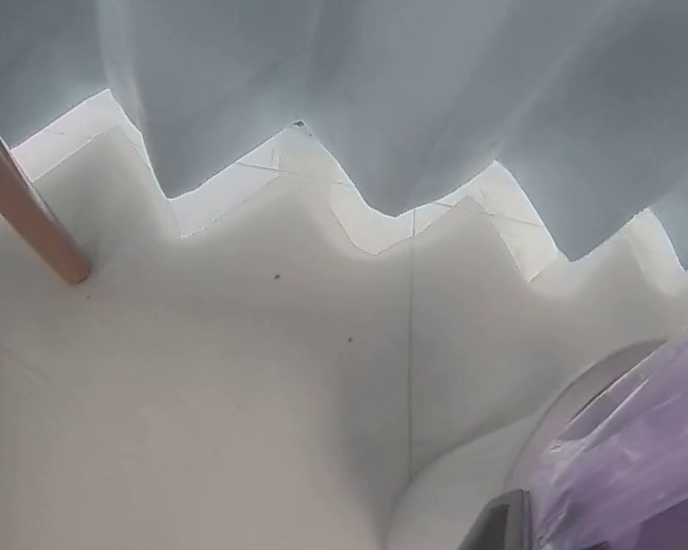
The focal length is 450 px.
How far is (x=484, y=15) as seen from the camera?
0.21 meters

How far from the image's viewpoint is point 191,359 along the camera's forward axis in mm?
368

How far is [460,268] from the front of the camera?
1.429 ft

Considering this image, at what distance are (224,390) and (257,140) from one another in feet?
0.68

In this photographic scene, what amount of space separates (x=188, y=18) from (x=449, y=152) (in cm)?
19.9

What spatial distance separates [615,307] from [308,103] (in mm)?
392

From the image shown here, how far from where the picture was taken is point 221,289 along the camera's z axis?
395 millimetres

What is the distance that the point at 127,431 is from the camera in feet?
1.10

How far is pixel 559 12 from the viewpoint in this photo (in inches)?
8.87

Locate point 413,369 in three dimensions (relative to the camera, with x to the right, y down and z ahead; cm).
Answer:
(5.8, 8.3, 38.7)

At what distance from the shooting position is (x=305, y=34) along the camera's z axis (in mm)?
328

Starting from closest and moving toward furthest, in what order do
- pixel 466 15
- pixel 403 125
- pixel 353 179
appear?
pixel 466 15, pixel 403 125, pixel 353 179

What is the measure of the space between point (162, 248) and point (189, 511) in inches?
8.28

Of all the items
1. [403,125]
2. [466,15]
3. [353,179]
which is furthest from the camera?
[353,179]

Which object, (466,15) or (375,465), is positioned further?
(375,465)

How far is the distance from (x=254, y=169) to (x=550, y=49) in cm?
29.4

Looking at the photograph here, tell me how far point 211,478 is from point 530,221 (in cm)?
40.2

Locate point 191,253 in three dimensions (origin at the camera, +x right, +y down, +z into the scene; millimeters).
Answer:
(-134, -18, 405)

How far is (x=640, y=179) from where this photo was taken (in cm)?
31.0

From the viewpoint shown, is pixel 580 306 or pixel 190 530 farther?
pixel 580 306

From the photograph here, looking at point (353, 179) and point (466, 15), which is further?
point (353, 179)

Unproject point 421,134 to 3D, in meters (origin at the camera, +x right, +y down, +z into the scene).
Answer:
(0.050, -0.097, 0.302)

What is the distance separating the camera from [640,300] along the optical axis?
45.2 centimetres
